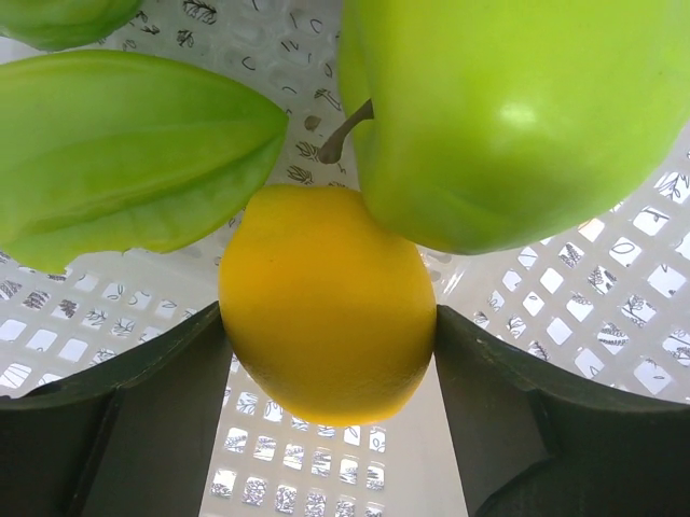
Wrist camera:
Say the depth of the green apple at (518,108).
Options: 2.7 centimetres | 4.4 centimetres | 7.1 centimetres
7.1 centimetres
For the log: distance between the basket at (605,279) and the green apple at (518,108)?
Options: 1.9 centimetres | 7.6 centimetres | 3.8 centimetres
7.6 centimetres
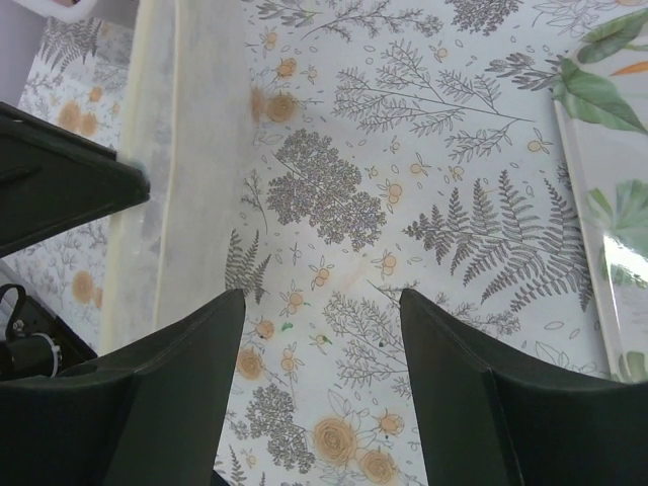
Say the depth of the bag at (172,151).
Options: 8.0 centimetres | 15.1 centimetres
15.1 centimetres
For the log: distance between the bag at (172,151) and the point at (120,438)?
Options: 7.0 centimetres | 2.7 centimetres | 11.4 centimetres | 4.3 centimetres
11.4 centimetres
